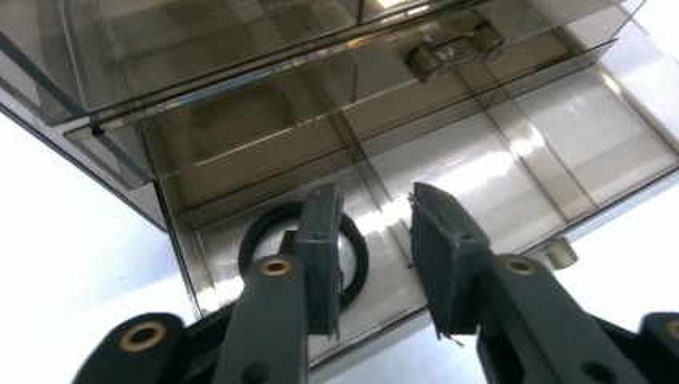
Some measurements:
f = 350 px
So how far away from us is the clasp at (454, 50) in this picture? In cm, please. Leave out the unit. 11.7
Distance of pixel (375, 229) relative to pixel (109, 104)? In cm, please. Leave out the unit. 10.1
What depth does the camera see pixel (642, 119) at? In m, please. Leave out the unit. 0.172
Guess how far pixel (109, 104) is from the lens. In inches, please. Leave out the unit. 3.2
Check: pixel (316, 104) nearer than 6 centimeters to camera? no
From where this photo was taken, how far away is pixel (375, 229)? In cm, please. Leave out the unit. 14.5
